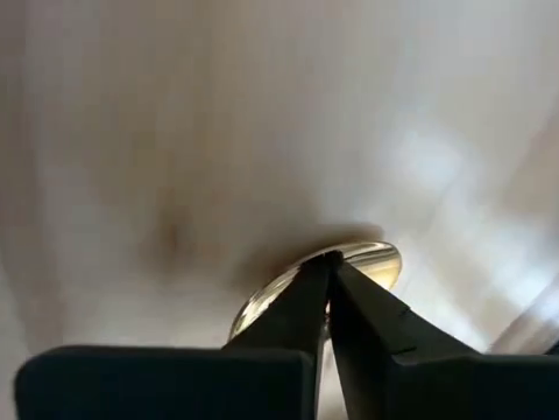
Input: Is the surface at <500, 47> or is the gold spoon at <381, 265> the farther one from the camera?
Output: The gold spoon at <381, 265> is the farther one.
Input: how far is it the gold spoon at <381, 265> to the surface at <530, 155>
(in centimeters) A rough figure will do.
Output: That's roughly 6 centimeters.
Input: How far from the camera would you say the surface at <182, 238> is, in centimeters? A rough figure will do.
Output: I'd estimate 9 centimeters.
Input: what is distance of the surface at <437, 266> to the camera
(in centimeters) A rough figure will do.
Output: Depth: 14 centimeters.
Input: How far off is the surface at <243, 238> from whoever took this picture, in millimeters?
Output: Approximately 93 millimeters.
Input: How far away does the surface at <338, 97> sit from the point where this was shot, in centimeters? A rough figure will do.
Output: About 8 centimeters from the camera.
